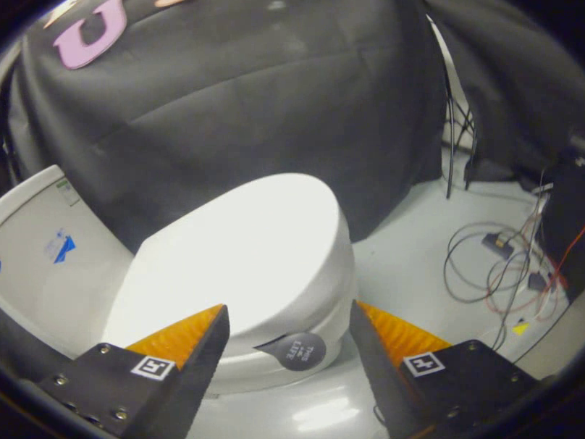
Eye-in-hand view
the black cloth wall located at 228,109 depth estimate = 0.548 m.
which nearer pixel 449,316 vs the pale floor located at 402,253 = Pixel 449,316.
viewer distance to pixel 190,77 = 0.476 m.
pixel 145,344 depth (from camera) = 0.083 m.
measured depth of pixel 376,48 = 0.475 m.
pixel 148,65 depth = 0.424 m.
pixel 439,115 depth from viewpoint = 0.644 m.
depth at pixel 156,145 = 0.570 m.
